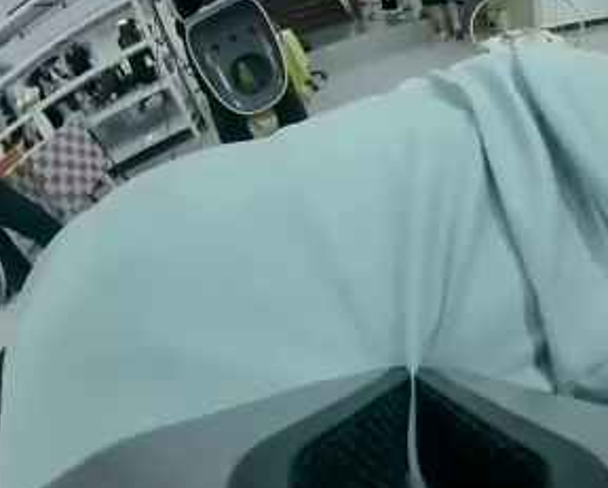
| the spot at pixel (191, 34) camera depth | 44.5 inches |
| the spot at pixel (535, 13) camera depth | 92.7 inches |
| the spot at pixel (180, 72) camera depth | 123.7 inches |
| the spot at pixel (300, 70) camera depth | 72.1 inches |
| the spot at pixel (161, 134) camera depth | 127.7 inches |
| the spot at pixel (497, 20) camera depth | 103.8 inches |
